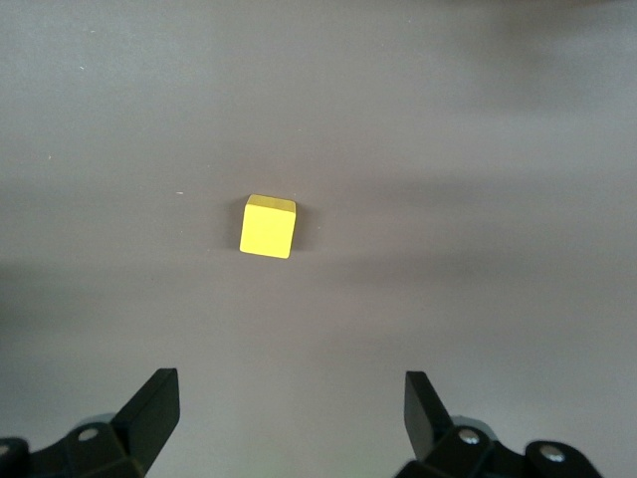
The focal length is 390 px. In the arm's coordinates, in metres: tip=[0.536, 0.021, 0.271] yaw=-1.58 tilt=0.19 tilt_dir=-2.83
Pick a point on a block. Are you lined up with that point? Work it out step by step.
Block: at (269, 226)
Going straight down, the gripper lands at: (293, 233)
Offset right in the picture: about -0.023 m
Offset up in the picture: about 0.008 m
Picture right, in the arm's axes = (cos(yaw), sin(yaw)) = (cos(-1.58), sin(-1.58)) = (-0.009, -1.000)
Picture up, in the arm's axes = (-sin(yaw), cos(yaw)) = (1.000, -0.009)
Move = offset right * picture right + offset up * picture up = -0.023 * (-0.009, -1.000) + 0.008 * (1.000, -0.009) = (0.008, 0.023) m
Goal = tip + move = (0.536, 0.021) + (0.008, 0.023) = (0.544, 0.044) m
Length of the move = sqrt(0.008^2 + 0.023^2) = 0.024 m
Lined up (within 0.02 m)? 0.024 >= 0.02, so no
